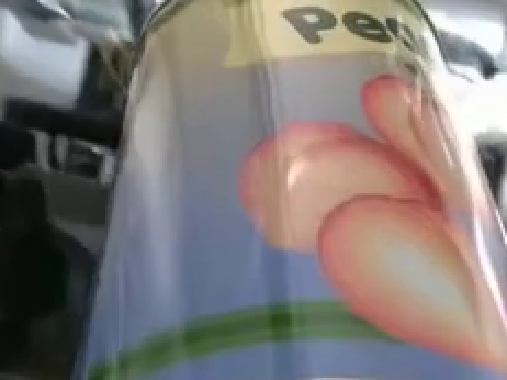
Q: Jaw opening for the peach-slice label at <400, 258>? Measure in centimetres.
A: 2.3cm
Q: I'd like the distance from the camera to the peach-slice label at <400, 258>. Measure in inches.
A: 3.3in
